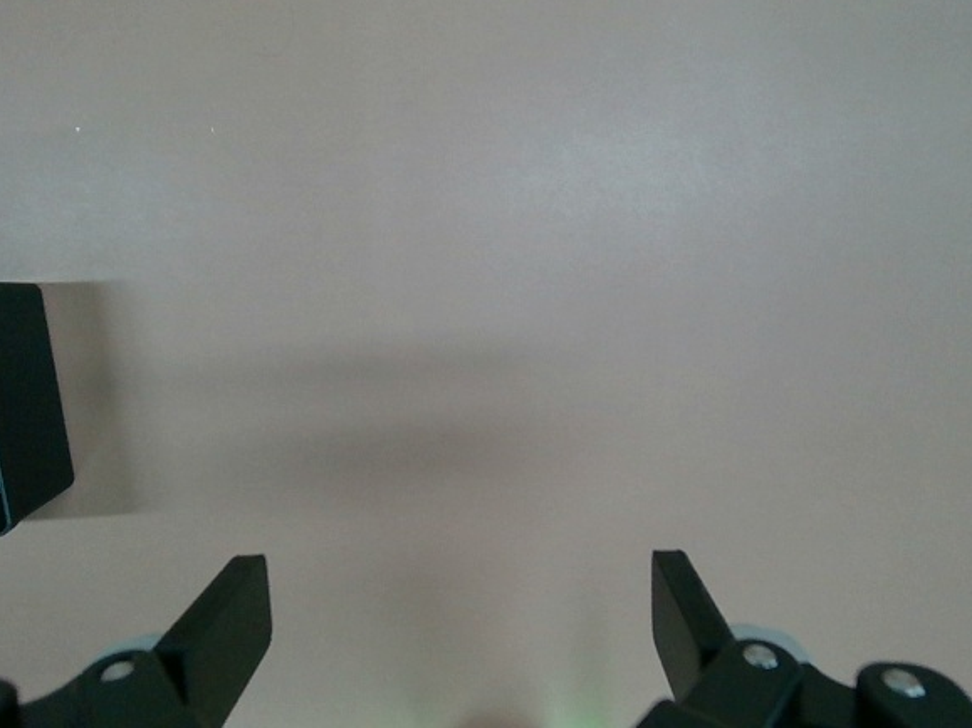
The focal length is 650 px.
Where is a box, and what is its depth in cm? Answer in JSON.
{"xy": [7, 410], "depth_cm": 59.8}
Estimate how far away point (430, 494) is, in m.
0.689
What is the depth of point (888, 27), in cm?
61.1
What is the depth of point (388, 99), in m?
0.638
